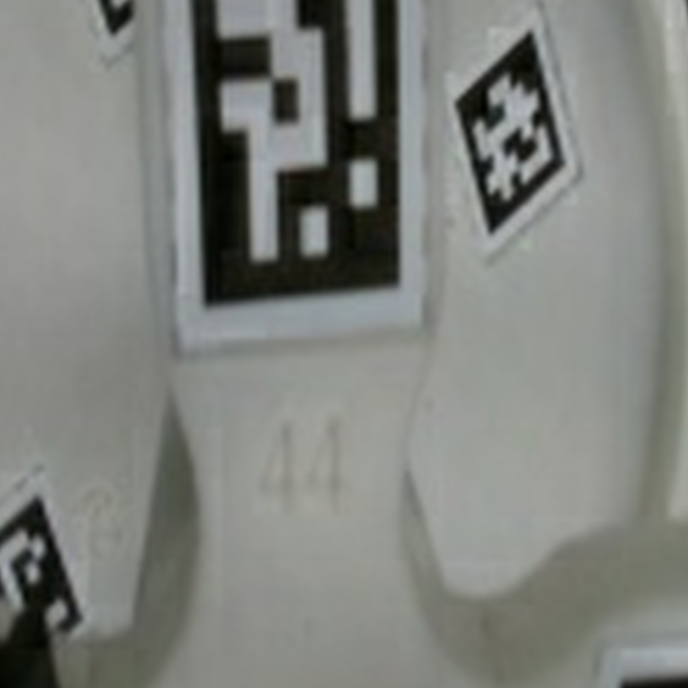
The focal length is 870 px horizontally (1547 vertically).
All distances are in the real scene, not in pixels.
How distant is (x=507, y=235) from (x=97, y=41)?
9.4 cm

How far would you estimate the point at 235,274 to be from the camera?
0.282 ft

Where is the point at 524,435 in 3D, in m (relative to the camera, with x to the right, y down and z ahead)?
(0.043, 0.012, 0.210)

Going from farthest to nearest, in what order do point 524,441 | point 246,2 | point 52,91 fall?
point 524,441 > point 52,91 > point 246,2

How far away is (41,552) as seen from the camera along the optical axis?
0.660ft

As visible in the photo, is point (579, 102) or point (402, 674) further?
point (579, 102)

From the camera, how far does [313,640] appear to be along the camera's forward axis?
0.094 m

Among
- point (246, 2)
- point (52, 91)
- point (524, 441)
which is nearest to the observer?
point (246, 2)

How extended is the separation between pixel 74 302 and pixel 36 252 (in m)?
0.010

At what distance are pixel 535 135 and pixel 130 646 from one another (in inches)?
5.21

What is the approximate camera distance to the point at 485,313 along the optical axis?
205mm

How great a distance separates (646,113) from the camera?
0.658 ft

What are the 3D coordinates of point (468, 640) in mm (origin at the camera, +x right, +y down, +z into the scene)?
(14, 19, 99)

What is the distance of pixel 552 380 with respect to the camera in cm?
20.9

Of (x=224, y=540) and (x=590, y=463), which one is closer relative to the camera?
(x=224, y=540)

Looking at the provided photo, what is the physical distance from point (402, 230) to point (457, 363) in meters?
0.121

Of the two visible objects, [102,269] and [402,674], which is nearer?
[402,674]

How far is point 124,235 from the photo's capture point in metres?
0.192

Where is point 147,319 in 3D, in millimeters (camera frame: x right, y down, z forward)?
(-44, -3, 196)

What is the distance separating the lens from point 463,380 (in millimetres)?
207

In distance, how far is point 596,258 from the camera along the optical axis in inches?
8.09
